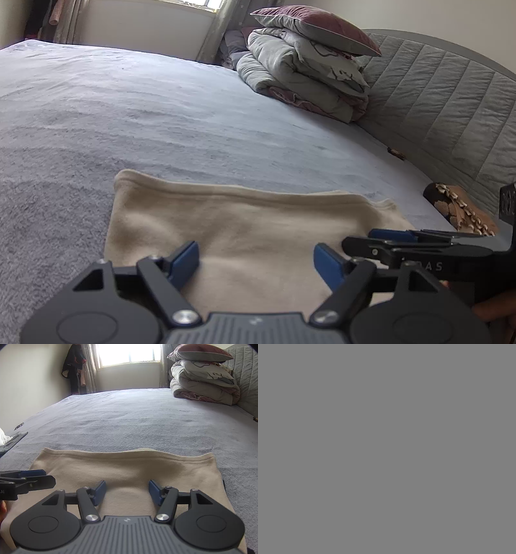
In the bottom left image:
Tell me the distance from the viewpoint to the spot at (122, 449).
24.9 cm
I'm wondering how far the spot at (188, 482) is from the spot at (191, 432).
18.5 cm
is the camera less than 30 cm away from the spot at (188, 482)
yes
